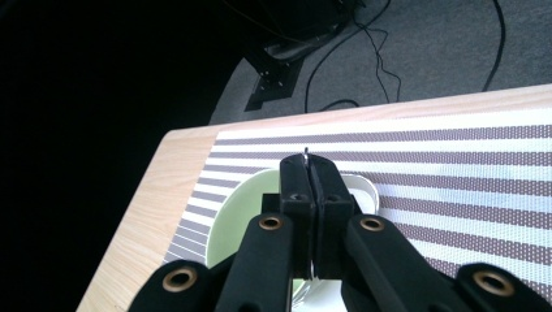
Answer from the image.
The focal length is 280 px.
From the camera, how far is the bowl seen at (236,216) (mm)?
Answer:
Around 279 millimeters
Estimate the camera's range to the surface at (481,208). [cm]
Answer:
Around 21 centimeters
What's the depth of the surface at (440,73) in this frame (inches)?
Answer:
Around 42 inches
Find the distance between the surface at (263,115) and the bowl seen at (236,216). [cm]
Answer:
Around 136 centimeters
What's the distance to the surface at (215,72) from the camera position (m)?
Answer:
Around 1.56 meters
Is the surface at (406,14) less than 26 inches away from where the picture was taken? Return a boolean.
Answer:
False
